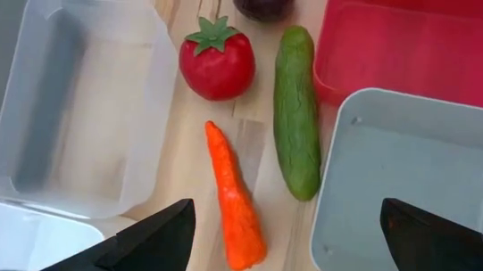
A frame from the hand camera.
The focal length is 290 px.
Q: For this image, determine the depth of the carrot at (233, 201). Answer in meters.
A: 0.261 meters
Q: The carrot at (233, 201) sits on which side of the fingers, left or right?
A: left
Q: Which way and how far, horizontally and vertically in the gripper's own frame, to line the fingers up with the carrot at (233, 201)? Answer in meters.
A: left 0.036 meters / down 0.065 meters
